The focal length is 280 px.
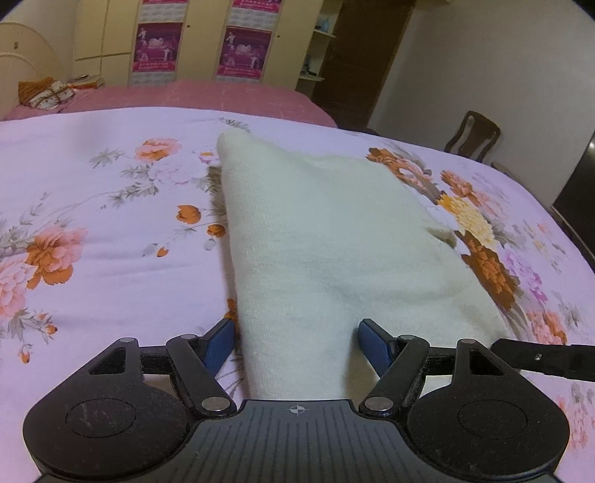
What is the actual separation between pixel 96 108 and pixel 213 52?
1.206 meters

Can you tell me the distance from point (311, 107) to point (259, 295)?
1.694 metres

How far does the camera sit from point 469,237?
1.085ft

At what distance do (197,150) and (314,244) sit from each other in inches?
8.63

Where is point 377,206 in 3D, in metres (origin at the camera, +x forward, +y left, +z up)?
(0.218, -0.064, 0.043)

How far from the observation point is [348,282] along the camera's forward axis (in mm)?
159

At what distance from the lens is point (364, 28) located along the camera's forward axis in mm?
2163

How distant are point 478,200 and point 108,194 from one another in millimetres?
575

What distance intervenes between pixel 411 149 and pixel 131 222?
53.2cm

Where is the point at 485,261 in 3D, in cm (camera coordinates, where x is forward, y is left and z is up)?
(30.2, -24.3, -0.2)

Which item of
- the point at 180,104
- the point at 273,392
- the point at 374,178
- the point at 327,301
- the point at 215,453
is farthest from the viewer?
the point at 180,104

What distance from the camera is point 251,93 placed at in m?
1.467

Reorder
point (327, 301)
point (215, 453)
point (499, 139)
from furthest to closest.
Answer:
1. point (499, 139)
2. point (327, 301)
3. point (215, 453)

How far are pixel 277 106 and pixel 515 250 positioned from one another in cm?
137.7

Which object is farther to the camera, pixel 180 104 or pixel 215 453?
pixel 180 104

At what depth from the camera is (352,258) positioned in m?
0.170

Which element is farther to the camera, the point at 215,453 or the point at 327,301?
the point at 327,301

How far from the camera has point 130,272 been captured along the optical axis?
167 millimetres

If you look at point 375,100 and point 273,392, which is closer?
point 273,392

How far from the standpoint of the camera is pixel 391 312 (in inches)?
6.27

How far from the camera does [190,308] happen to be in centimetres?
16.1

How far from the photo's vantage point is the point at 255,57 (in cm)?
188.4

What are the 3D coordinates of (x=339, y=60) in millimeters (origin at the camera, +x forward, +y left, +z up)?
(2432, -446, 2161)
